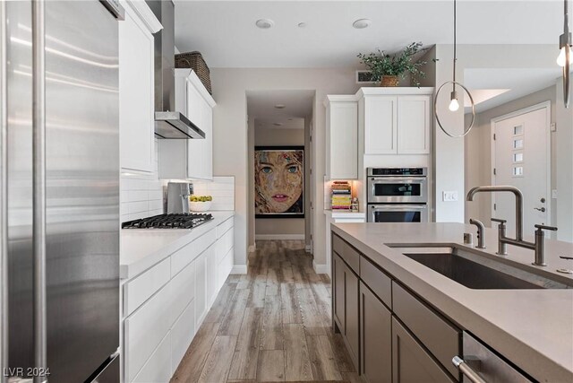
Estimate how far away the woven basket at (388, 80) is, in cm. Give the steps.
Endpoints: (379, 81), (398, 81)
Physical size: about 23.1 cm
Size in the image = 398 - 379 = 19 px
Focal length: about 320 px
Distance from the camera = focal length * physical size / size in the image = 320 * 23.1 / 19 = 389.1 cm
